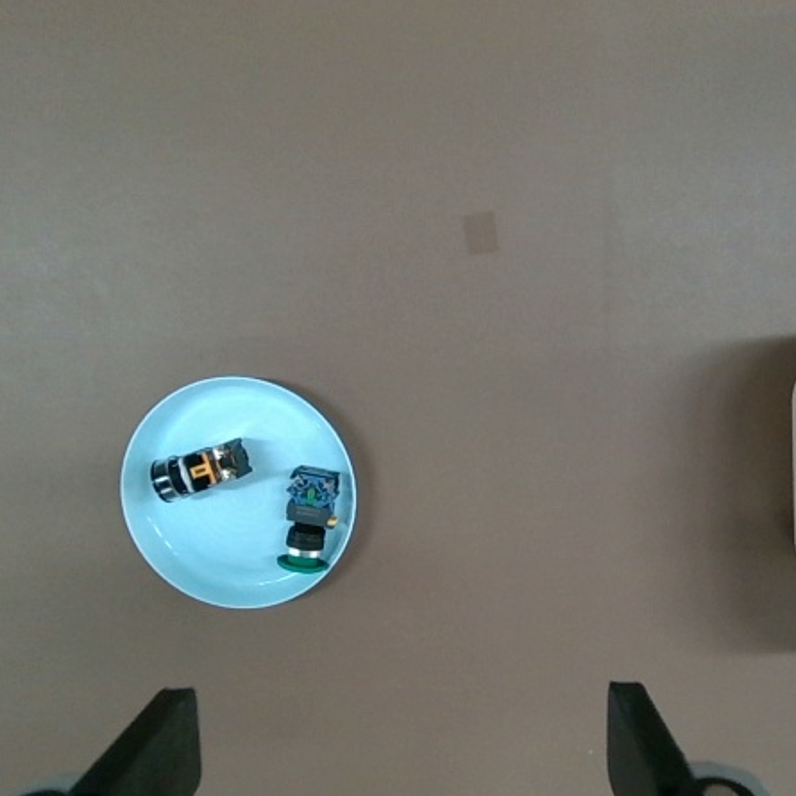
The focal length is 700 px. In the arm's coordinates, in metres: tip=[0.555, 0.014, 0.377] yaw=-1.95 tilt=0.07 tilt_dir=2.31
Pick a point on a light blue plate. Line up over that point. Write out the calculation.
Light blue plate: at (217, 541)
Going straight down, the gripper lands at: (454, 440)
Gap right in the image ≈ -0.192 m
Gap up in the image ≈ -0.079 m
Image right, in the arm's axes = (cos(yaw), sin(yaw)) = (cos(-1.95), sin(-1.95)) = (-0.370, -0.929)
Image up, in the arm's axes = (-sin(yaw), cos(yaw)) = (0.929, -0.370)
Move = gap right × image right + gap up × image up = -0.192 × (-0.370, -0.929) + (-0.079) × (0.929, -0.370) = (-0.002, 0.208) m
New position = tip + move = (0.555, 0.014) + (-0.002, 0.208) = (0.553, 0.222) m
Length of the move = √((-0.002)² + 0.208²) = 0.208 m
Lined up before moving (within 0.02 m)? 0.208 ≥ 0.02, so no
